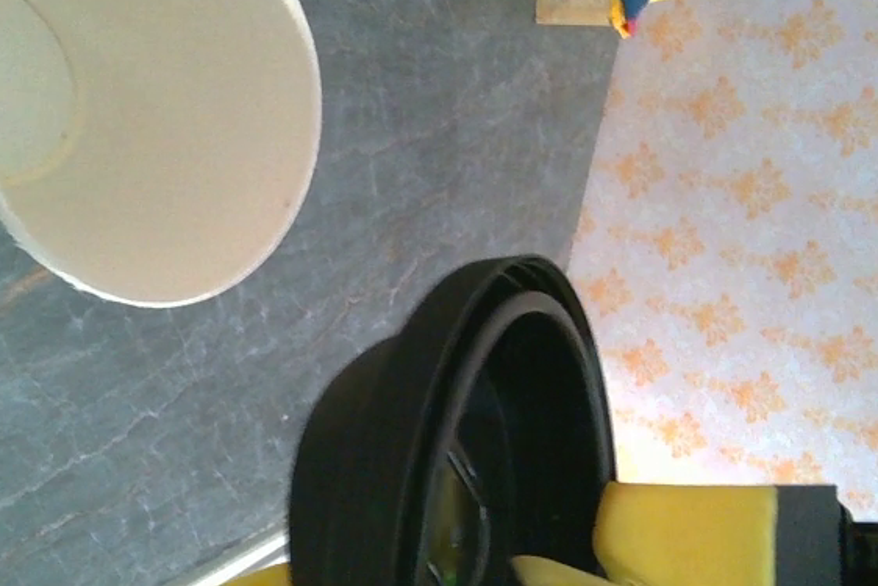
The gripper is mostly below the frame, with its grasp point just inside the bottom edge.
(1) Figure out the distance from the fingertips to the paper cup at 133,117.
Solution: 17.1 centimetres
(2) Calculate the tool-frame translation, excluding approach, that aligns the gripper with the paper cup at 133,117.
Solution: left 8.9 centimetres, then up 5.5 centimetres
